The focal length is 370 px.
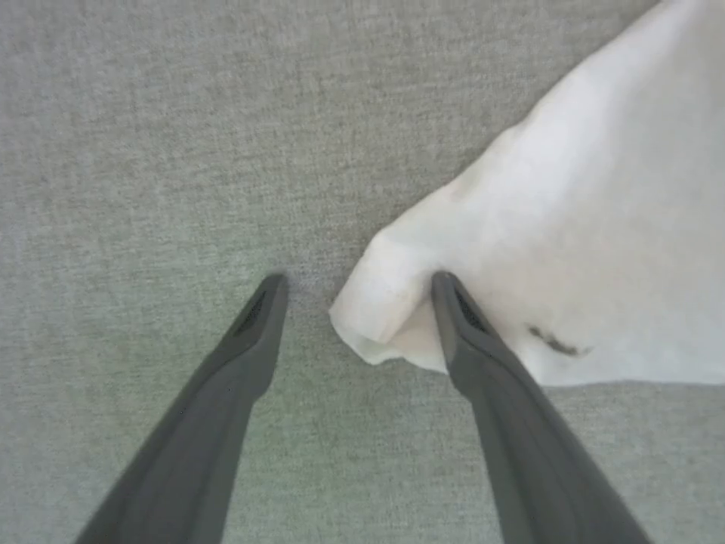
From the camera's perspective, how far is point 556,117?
0.334 feet

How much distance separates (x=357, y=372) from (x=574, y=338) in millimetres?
66

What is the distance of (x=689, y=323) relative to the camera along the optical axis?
0.109 meters

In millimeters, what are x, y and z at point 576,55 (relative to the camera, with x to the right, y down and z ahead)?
(59, -59, 100)

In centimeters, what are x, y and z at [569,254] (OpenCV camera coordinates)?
(6.0, -0.5, 10.9)

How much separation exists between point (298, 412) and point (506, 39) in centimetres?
12.9

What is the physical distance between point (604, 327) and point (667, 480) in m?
0.062

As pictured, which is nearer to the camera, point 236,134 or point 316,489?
point 236,134

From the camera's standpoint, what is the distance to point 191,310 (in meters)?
0.120

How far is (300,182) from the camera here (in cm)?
11.0

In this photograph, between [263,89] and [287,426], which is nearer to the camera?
[263,89]

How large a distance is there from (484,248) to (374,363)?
0.160 feet

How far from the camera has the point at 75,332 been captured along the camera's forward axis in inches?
4.95

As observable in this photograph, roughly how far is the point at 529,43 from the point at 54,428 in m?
0.207

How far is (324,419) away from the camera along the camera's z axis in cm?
12.5

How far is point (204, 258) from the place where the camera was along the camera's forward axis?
117mm

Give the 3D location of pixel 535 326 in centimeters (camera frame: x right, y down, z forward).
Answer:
(5.1, 1.6, 11.2)

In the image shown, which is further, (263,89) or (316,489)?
(316,489)

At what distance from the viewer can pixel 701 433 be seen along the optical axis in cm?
11.9

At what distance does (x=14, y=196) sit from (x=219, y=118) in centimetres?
8.0

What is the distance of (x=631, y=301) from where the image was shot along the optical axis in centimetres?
10.9
